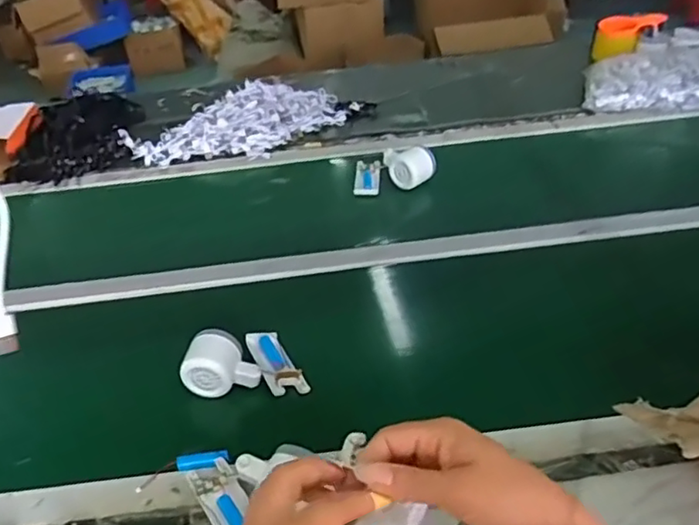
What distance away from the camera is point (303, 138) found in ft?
3.815

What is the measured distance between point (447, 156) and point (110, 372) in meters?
1.170

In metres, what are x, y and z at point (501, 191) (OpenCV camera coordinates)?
(0.400, -0.186, 1.697)

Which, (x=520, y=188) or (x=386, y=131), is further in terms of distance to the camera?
(x=520, y=188)

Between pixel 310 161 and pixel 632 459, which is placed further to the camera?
pixel 310 161

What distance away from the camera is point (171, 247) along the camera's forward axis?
1067 mm

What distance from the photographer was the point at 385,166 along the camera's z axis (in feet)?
3.386

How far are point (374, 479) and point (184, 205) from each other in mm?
793

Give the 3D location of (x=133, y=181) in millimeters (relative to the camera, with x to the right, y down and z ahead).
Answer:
(-388, -146, 1071)

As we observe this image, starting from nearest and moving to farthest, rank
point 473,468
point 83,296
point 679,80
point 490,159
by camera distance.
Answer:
1. point 473,468
2. point 83,296
3. point 679,80
4. point 490,159

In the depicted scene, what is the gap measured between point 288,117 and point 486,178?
70.3 cm

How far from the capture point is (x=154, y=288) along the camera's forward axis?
2.651 ft

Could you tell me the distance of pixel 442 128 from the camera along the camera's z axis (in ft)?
3.870

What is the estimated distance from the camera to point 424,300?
1.314 meters

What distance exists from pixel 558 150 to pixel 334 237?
775 millimetres

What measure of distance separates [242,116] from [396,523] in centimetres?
90.9

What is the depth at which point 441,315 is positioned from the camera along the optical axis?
1.304m

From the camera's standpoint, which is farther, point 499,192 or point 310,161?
point 499,192

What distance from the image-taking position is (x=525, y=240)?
35.22 inches

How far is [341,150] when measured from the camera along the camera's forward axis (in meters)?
1.098

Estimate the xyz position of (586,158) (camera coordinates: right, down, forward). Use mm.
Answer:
(552, -239, 1525)

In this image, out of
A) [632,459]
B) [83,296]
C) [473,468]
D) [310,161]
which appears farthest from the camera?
[310,161]

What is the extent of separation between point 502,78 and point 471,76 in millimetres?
73
